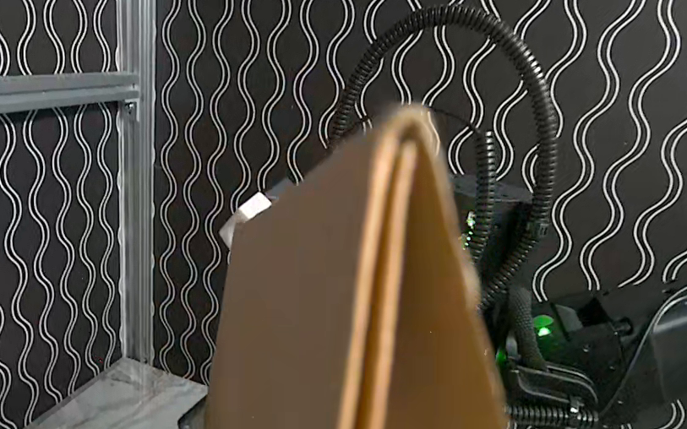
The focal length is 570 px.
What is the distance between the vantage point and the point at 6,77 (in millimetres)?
607

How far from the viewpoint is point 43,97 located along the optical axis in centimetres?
65.1

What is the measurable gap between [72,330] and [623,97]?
74.0 centimetres

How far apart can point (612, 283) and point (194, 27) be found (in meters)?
0.603

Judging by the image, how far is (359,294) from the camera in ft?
0.245

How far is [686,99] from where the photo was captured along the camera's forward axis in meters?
0.608

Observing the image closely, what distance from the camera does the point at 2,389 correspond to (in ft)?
2.174

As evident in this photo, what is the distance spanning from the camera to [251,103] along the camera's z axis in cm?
78.0

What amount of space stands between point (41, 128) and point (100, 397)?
351 mm

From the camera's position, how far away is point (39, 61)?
2.201 ft

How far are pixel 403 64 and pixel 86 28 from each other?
1.336 feet

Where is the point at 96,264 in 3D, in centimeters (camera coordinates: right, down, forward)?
(-37.3, 7.1, 81.7)

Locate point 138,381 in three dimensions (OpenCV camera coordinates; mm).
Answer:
(-314, 237, 812)

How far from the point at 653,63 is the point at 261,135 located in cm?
44.9

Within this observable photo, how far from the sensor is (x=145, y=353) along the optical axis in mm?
926

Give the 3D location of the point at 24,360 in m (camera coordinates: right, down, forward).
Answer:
(-0.424, 0.180, 0.694)

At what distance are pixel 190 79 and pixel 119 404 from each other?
1.446 feet

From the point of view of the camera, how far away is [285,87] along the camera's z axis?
758 millimetres
